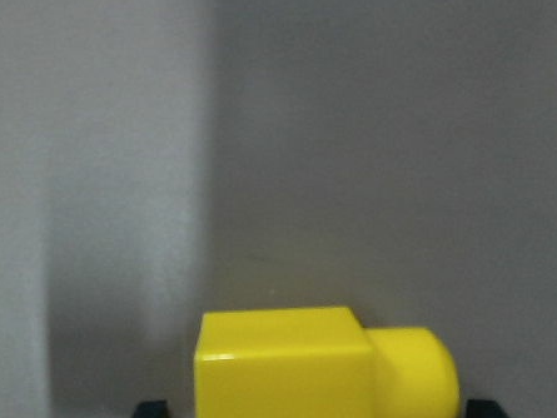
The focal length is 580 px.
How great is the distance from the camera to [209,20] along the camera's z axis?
0.461 feet

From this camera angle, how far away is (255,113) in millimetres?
143

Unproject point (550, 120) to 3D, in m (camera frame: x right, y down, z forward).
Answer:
(0.069, -0.022, 0.147)

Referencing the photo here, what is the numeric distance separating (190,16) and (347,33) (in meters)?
0.038

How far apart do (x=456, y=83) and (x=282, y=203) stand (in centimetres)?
5.3

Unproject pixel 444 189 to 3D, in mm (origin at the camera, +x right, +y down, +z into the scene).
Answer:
(42, -5, 148)

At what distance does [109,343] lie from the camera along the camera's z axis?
5.79 inches

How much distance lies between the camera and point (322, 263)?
0.148 metres

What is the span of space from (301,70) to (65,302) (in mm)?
82

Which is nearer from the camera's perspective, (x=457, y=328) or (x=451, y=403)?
(x=451, y=403)

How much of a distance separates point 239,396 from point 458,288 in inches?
2.59

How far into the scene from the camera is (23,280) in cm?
14.5

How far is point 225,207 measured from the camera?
0.477 ft

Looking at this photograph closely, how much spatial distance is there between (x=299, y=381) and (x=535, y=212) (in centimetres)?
7.7

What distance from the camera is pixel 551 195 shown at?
149 mm

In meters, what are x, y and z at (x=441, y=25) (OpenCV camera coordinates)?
(0.040, -0.045, 0.143)

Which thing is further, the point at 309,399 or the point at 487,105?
the point at 487,105

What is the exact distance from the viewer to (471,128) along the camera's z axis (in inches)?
5.76

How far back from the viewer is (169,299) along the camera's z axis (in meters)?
0.147

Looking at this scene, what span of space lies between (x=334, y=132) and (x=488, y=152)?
1.56 inches
